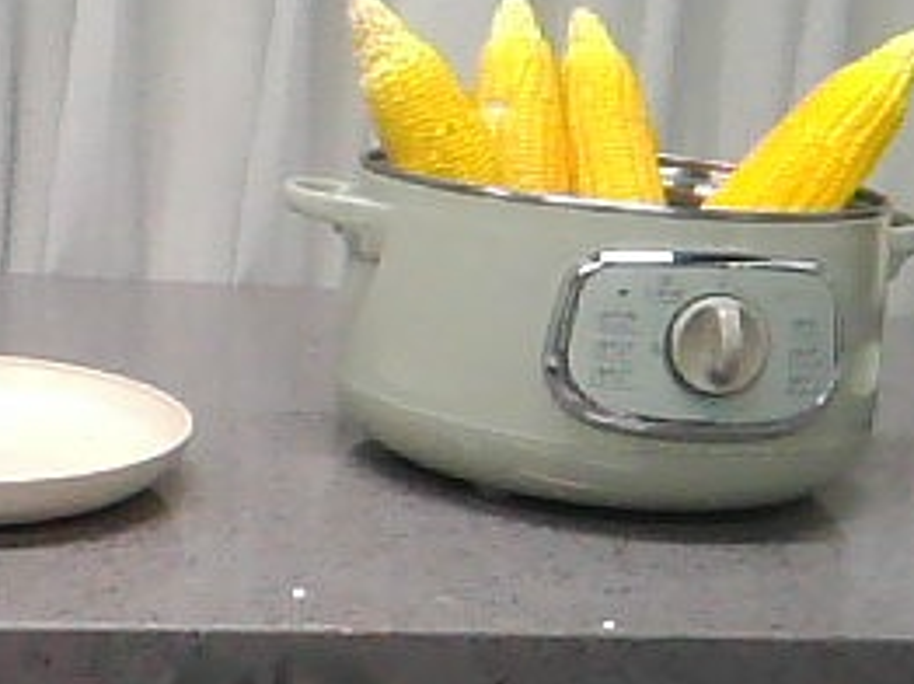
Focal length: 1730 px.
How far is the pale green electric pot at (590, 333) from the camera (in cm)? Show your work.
Real span: about 22.1 cm
Opposite edges: (347, 328), (881, 339)
Span in pixels = sqrt((881 - 347)^2 + (339 - 328)^2) = 534 px
Depth = focal length * real span / span in pixels = 1730 * 22.1 / 534 = 71.6 cm
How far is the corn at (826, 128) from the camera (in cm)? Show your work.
Real span: about 4.3 cm
Opposite edges: (800, 102), (869, 172)
Span in pixels = sqrt((869 - 800)^2 + (172 - 102)^2) = 98 px
Depth = focal length * real span / span in pixels = 1730 * 4.3 / 98 = 75.9 cm
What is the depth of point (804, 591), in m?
0.649
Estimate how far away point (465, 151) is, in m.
0.739
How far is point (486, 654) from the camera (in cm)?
58.8
